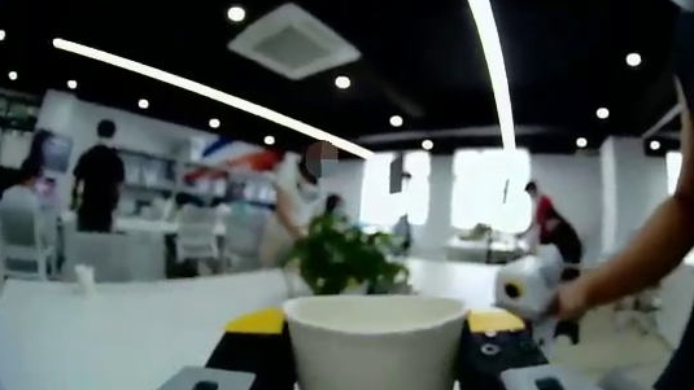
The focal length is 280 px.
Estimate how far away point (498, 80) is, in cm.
264.1
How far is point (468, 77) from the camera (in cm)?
317.8
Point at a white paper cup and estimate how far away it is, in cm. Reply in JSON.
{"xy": [372, 355], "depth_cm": 7.2}
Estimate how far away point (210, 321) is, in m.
0.605
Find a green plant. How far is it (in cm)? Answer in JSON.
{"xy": [337, 255], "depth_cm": 75.1}
